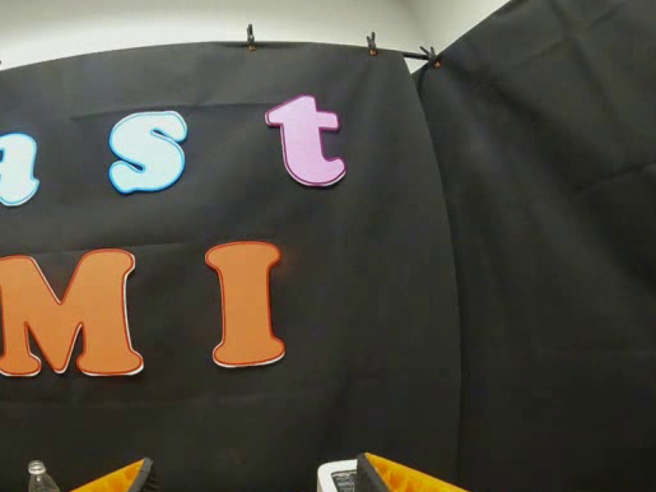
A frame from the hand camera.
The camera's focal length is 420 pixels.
<question>Does pixel (x=115, y=33) appear deeper in the image than pixel (x=147, y=295)?</question>
<answer>Yes</answer>
<question>Does pixel (x=129, y=45) appear deeper in the image than pixel (x=342, y=19)?</question>
<answer>No</answer>
<question>Does pixel (x=310, y=272) appear deeper in the image than pixel (x=265, y=31)?</question>
<answer>No</answer>
<question>Pixel (x=277, y=101) — depth?</question>
<answer>About 109.1 cm</answer>
<question>How far from pixel (x=147, y=295) is pixel (x=265, y=31)?</question>
<answer>About 108.9 cm</answer>
